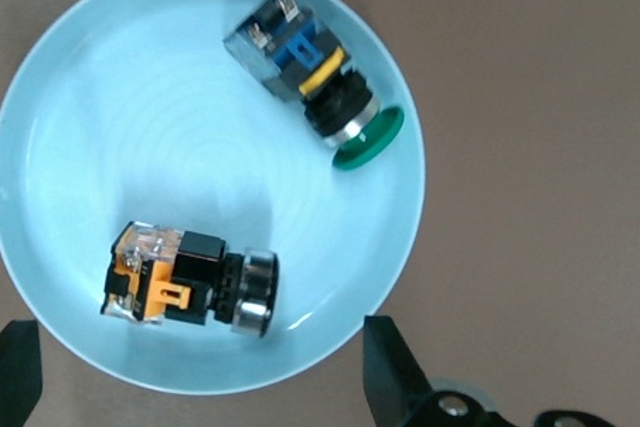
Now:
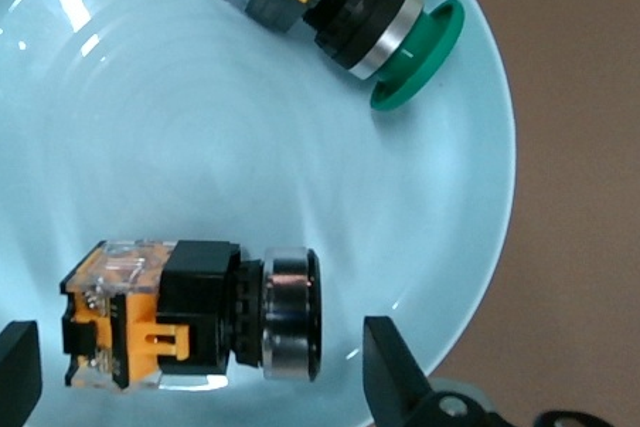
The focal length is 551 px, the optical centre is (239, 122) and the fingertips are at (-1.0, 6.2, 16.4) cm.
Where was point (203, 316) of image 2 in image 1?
[201, 283]
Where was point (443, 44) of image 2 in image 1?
[388, 136]
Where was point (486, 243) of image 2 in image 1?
[390, 270]
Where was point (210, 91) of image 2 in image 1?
[225, 132]
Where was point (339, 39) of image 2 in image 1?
[321, 119]
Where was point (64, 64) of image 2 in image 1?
[128, 96]
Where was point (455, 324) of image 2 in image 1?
[359, 319]
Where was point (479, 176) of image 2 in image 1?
[394, 224]
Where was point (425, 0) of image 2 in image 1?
[381, 101]
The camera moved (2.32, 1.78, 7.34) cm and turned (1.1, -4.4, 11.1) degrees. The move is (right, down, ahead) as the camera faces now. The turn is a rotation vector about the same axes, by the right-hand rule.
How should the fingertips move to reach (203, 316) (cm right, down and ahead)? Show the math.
In image 1: (201, 283)
Lens distortion: small
With the camera's turn undone = (201, 283) rotated by (-1.1, 4.4, -11.1) degrees = (276, 295)
Shift in x = 276 - 203 = 73 px
Pixels from centre = 276 - 239 = 37 px
Depth = (focal length × move right - pixels from centre × move ahead) / shift = (551 × 2.32 - 37 × 7.34) / 73 = (1278.32 - 271.58) / 73 = 1006.74 / 73 = 13.8 cm
Right of the camera = (x - centre x) × depth / focal length = (203 - 239) × 13.8 / 551 = -0.9 cm
Down from the camera = (y - centre y) × depth / focal length = (316 - 122) × 13.8 / 551 = 4.9 cm
Offset = (right, down, depth) - fingertips = (-0.9, 4.9, 13.8) - (-1.0, 6.2, 16.4) = (0.1, -1.3, -2.6) cm
Between the fingers? maybe
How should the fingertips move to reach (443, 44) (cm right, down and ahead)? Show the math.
In image 1: (388, 136)
Lens distortion: small
With the camera's turn undone = (388, 136) rotated by (-1.1, 4.4, -11.1) degrees = (435, 113)
Shift in y = 113 - 44 = 69 px
Pixels from centre = 113 - 122 = -9 px
Depth = (focal length × move down - pixels from centre × move ahead) / shift = (551 × 1.78 - (-9) × 7.34) / 69 = (980.78 - (-66.06)) / 69 = 1046.84 / 69 = 15.2 cm
Right of the camera = (x - centre x) × depth / focal length = (443 - 239) × 15.2 / 551 = 5.6 cm
Down from the camera = (y - centre y) × depth / focal length = (44 - 122) × 15.2 / 551 = -2.2 cm
Offset = (right, down, depth) - fingertips = (5.6, -2.2, 15.2) - (-1.0, 6.2, 16.4) = (6.6, -8.4, -1.2) cm
Between the fingers? no
